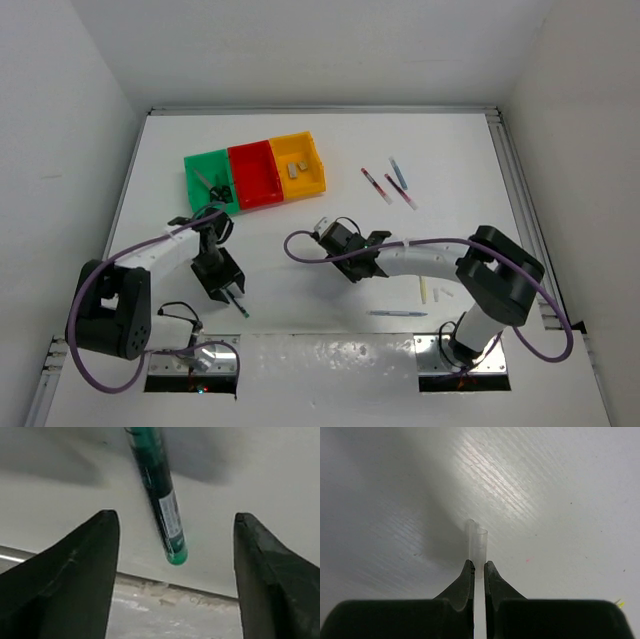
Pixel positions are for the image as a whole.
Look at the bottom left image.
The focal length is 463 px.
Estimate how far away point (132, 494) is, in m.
0.165
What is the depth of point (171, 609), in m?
0.257
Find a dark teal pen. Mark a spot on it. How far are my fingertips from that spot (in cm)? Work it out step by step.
Where the fingertips would meet: at (173, 519), depth ~ 14.9 cm
Dark teal pen: at (148, 451), depth ~ 13.7 cm
Forward = object depth - fingertip depth = 13.7 - 14.9 = -1.2 cm
Right of the fingertips ~ -0.7 cm
Down from the fingertips ~ -2.2 cm
Straight-line distance = sqrt(forward**2 + right**2 + down**2) = sqrt((-1.2)**2 + (-0.7)**2 + (-2.2)**2) = 2.6 cm
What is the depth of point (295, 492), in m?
0.168
